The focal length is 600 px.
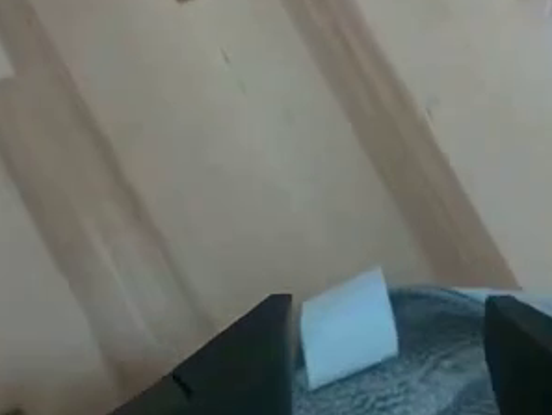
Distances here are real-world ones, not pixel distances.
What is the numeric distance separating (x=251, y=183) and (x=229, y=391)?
0.088m

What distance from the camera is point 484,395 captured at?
0.139m

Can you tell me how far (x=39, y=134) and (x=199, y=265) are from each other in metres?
0.050

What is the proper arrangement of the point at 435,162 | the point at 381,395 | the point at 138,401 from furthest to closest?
the point at 435,162, the point at 381,395, the point at 138,401

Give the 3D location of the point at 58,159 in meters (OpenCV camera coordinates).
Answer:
(-0.052, -0.012, 0.153)

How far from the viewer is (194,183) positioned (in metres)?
0.154

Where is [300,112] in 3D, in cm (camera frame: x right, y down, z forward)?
(0.7, -2.5, 15.9)

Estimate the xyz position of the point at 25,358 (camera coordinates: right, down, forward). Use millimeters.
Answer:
(-56, 34, 143)

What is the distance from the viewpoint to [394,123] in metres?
0.160

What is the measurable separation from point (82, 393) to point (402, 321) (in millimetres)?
75

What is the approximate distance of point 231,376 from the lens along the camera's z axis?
0.075 m

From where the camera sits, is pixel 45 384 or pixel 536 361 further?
pixel 45 384

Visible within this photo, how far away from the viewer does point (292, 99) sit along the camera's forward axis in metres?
0.159

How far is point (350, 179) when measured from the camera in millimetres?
156

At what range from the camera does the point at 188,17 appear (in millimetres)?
162

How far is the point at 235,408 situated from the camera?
2.67 inches

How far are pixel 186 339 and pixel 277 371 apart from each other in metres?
0.063

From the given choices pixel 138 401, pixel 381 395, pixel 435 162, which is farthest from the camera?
pixel 435 162

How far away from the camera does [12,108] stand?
0.155 meters

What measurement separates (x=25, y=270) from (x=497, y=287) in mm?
115

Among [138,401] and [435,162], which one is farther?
[435,162]

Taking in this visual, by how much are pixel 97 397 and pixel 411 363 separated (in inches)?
2.84

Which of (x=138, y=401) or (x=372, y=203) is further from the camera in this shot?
(x=372, y=203)
